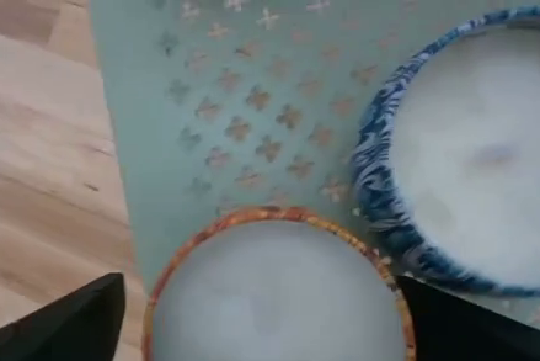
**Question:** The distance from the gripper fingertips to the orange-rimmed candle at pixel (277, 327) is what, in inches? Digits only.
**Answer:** 0.4

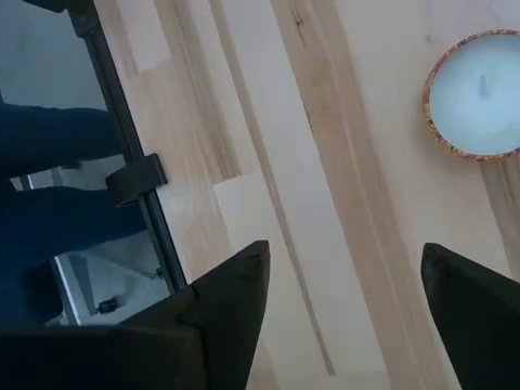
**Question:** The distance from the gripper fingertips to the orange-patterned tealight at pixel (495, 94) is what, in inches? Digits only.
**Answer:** 4.8

